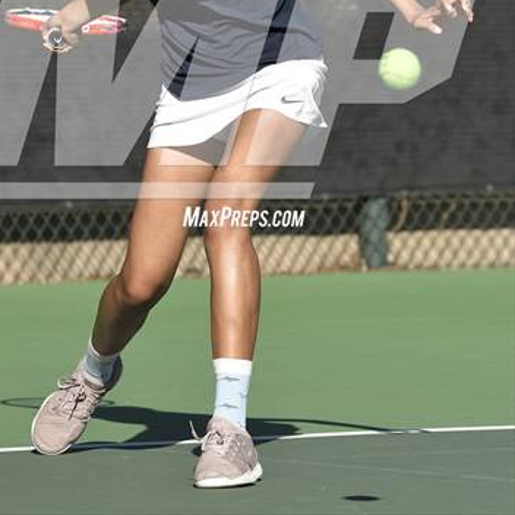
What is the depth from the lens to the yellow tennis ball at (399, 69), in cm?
1370.3
